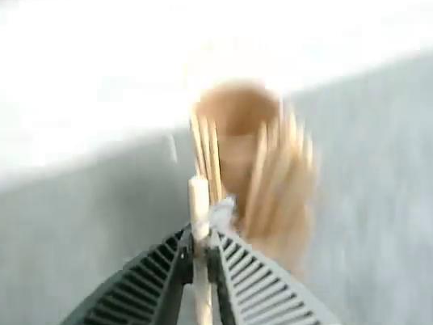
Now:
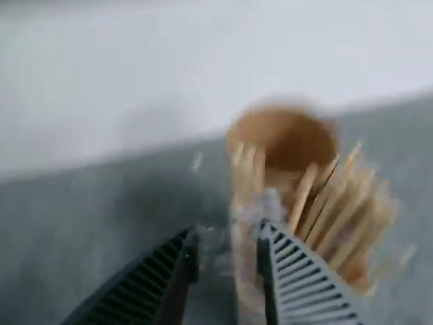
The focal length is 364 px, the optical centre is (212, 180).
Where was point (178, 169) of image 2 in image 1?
[154, 161]
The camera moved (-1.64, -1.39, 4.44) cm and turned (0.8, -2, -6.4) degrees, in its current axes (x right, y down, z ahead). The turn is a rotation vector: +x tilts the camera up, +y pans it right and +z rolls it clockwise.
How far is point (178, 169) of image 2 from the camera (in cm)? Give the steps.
Same point in image 1: (154, 161)
Lens distortion: small
With the camera's turn undone = (154, 161) rotated by (-0.8, 2, 6.4) degrees = (169, 161)
Shift in x = 169 - 178 = -9 px, too small to triangulate
Estimated depth ~ 46.9 cm
